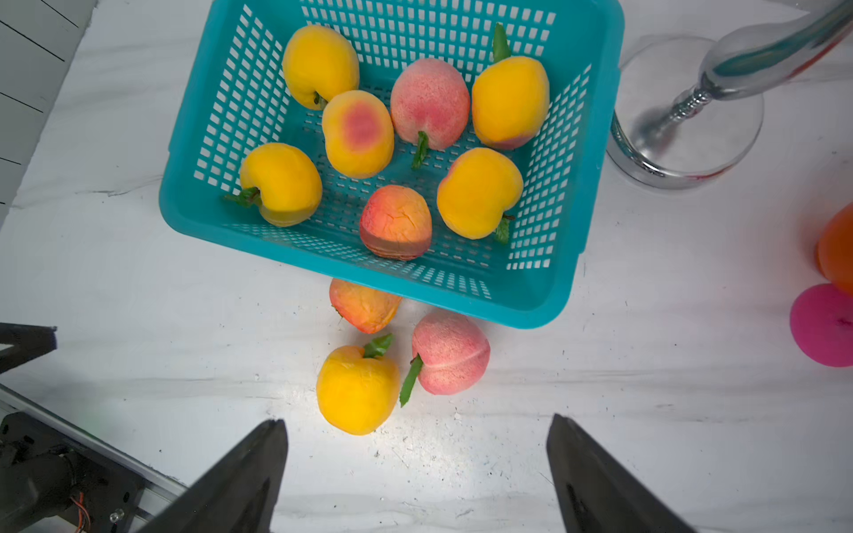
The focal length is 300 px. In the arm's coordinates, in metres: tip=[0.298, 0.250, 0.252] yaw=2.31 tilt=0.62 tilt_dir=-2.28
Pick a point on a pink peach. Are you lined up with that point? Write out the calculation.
Pink peach: pixel (449, 354)
Where the gripper would land if lowered straight down: (434, 359)
Offset right in the image ≈ 0.014 m
Offset up in the image ≈ 0.005 m
Image right, in the arm's axes = (cos(yaw), sin(yaw)) = (cos(2.31), sin(2.31)) = (-0.674, 0.739)
Image up, in the arm's axes = (-sin(yaw), cos(yaw)) = (-0.739, -0.674)
Move = offset right × image right + offset up × image up = 0.014 × (-0.674, 0.739) + 0.005 × (-0.739, -0.674) = (-0.013, 0.007) m
Target = tip + move = (0.298, 0.250) + (-0.013, 0.007) = (0.285, 0.257) m
Length of the move = √((-0.013)² + 0.007²) = 0.015 m
Lined up (within 0.02 m)? 0.015 < 0.02, so yes
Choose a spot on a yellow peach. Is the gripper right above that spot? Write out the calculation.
Yellow peach: pixel (358, 389)
Where the gripper would land if lowered straight down: (434, 359)
Offset right in the image ≈ -0.067 m
Offset up in the image ≈ -0.026 m
Image right, in the arm's axes = (cos(yaw), sin(yaw)) = (cos(2.31), sin(2.31)) = (-0.674, 0.739)
Image up, in the arm's axes = (-sin(yaw), cos(yaw)) = (-0.739, -0.674)
Move = offset right × image right + offset up × image up = -0.067 × (-0.674, 0.739) + (-0.026) × (-0.739, -0.674) = (0.064, -0.032) m
Target = tip + move = (0.298, 0.250) + (0.064, -0.032) = (0.362, 0.218) m
Length of the move = √(0.064² + (-0.032)²) = 0.072 m
Lined up (within 0.02 m)? 0.072 ≥ 0.02, so no
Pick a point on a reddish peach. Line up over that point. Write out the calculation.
Reddish peach: pixel (365, 305)
Where the gripper would land if lowered straight down: (434, 359)
Offset right in the image ≈ -0.063 m
Offset up in the image ≈ 0.044 m
Image right, in the arm's axes = (cos(yaw), sin(yaw)) = (cos(2.31), sin(2.31)) = (-0.674, 0.739)
Image up, in the arm's axes = (-sin(yaw), cos(yaw)) = (-0.739, -0.674)
Move = offset right × image right + offset up × image up = -0.063 × (-0.674, 0.739) + 0.044 × (-0.739, -0.674) = (0.010, -0.076) m
Target = tip + move = (0.298, 0.250) + (0.010, -0.076) = (0.308, 0.174) m
Length of the move = √(0.010² + (-0.076)²) = 0.077 m
Lined up before the move (within 0.02 m)? 0.077 ≥ 0.02, so no
